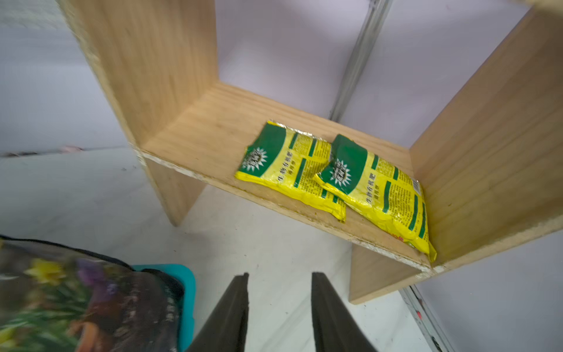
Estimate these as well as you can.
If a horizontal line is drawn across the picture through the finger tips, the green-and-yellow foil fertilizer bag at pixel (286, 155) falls above it.
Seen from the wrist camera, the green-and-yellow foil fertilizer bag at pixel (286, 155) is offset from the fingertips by 0.008 m right.
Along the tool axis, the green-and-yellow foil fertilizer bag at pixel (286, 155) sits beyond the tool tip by 0.171 m.
